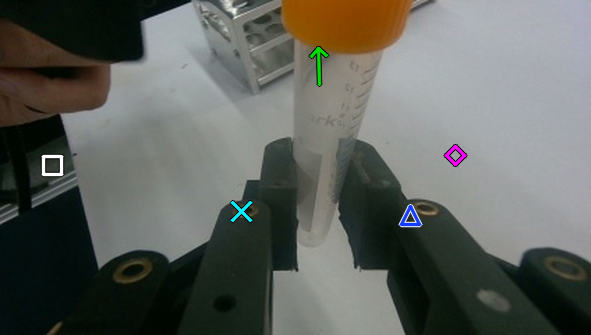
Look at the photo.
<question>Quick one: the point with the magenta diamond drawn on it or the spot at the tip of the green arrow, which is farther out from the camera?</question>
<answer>The point with the magenta diamond drawn on it.</answer>
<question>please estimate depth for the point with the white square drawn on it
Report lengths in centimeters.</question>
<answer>117.7 cm.</answer>
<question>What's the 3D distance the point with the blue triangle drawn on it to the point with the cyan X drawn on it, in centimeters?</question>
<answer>4.1 cm.</answer>
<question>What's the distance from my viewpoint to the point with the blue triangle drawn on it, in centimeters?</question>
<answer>7.1 cm.</answer>
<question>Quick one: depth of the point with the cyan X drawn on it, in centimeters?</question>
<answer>7.5 cm.</answer>
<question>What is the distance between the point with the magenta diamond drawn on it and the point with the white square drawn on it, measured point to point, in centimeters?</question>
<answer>143.6 cm.</answer>
